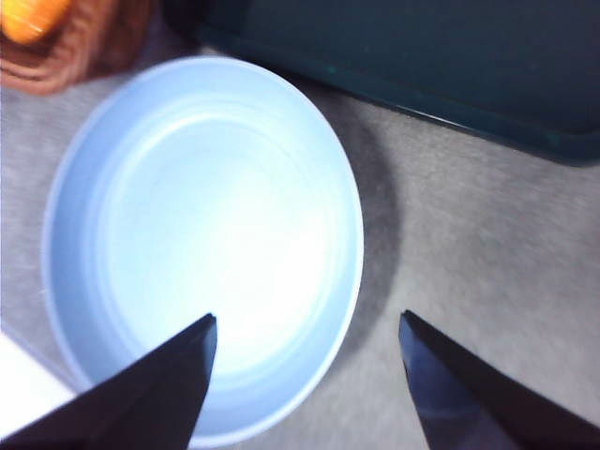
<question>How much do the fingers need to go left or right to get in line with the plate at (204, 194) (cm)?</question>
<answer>About 6.0 centimetres left, I think.</answer>
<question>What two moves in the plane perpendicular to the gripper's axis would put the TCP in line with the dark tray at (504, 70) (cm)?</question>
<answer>You'd move 8.8 centimetres right and 6.7 centimetres up.</answer>
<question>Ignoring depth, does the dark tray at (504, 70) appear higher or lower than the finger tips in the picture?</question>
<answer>The dark tray at (504, 70) is higher in the picture.</answer>
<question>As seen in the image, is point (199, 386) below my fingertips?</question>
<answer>Yes.</answer>
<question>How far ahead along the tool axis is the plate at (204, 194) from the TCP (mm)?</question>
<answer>131 millimetres forward.</answer>
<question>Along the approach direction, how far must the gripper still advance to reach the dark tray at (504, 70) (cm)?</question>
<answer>The dark tray at (504, 70) is 9.8 centimetres ahead.</answer>
